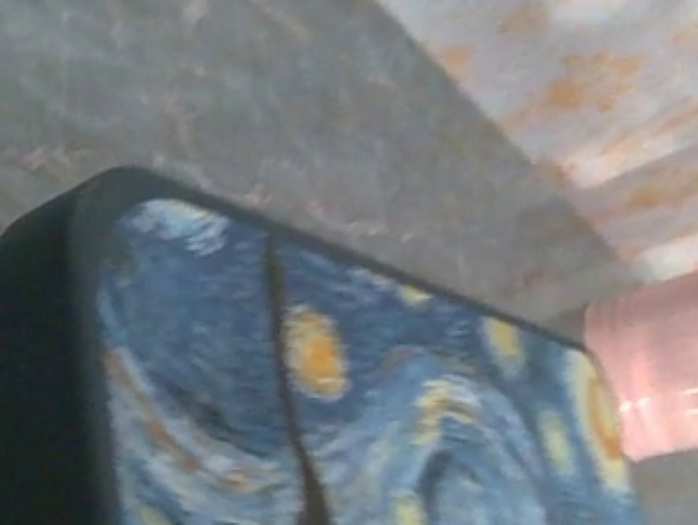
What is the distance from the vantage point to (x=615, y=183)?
625 millimetres

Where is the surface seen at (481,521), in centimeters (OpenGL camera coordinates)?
(2.1, -4.0, -14.3)

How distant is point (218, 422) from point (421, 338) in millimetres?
55

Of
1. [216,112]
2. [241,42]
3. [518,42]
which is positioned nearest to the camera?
[216,112]

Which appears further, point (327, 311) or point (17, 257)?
point (327, 311)

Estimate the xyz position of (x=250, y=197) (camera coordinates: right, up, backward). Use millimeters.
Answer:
(-29, 18, -264)

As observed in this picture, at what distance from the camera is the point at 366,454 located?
0.391 ft

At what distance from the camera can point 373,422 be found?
0.124m

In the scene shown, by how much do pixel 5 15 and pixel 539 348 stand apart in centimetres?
13.6

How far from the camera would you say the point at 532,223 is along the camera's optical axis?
0.491 m

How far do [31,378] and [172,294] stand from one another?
18mm

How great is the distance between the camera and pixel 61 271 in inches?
3.35

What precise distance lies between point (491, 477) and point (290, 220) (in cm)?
14.2

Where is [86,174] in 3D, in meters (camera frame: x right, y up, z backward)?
(-0.060, 0.020, -0.206)

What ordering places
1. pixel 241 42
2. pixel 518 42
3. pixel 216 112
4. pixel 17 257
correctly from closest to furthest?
pixel 17 257, pixel 216 112, pixel 241 42, pixel 518 42

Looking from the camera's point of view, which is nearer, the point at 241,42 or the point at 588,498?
the point at 588,498

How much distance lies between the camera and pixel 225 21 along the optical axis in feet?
0.934

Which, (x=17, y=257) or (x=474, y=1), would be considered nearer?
(x=17, y=257)

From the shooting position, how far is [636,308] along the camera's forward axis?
0.504 m

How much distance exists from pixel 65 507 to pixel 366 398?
0.174ft

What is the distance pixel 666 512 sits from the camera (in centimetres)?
54.4

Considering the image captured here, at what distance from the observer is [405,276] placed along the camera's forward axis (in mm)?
147

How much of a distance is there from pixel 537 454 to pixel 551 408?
0.055 ft
